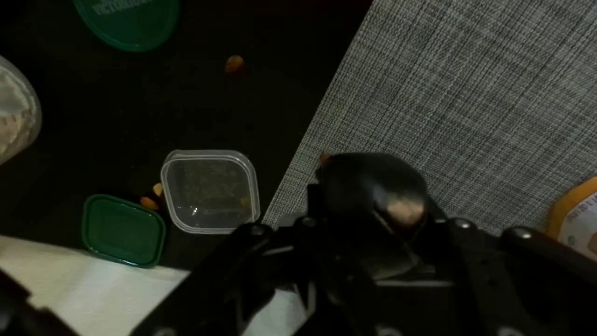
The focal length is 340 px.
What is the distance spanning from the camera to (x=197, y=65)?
302 millimetres

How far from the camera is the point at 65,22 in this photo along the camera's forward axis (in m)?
0.29

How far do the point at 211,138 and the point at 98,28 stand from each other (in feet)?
0.43

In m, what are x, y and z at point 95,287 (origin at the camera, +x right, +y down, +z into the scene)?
(-0.228, 0.131, 0.381)

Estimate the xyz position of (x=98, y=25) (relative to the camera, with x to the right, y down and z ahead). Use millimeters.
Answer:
(-171, -122, 290)

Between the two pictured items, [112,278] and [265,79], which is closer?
[265,79]

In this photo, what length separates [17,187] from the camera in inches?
15.03

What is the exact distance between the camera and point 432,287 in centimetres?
9.5

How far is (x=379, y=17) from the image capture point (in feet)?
0.90

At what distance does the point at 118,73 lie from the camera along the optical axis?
12.24 inches

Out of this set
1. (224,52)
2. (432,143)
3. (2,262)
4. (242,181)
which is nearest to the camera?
(224,52)

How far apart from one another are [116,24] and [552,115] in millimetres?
382

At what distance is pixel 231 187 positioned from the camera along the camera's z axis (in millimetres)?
360

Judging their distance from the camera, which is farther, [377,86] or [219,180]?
[219,180]

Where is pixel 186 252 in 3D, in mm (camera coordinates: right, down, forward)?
(-136, 99, 409)

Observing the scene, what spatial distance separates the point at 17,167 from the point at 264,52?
0.30 metres

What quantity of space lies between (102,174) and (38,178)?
0.251 ft

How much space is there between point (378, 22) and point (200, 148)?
200mm

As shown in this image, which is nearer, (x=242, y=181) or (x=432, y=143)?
(x=432, y=143)

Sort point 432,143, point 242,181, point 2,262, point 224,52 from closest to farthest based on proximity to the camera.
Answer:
point 224,52, point 432,143, point 242,181, point 2,262

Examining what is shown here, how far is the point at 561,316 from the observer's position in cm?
10.7

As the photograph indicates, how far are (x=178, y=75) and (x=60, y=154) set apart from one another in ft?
0.54

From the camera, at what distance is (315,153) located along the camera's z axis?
33.4 cm
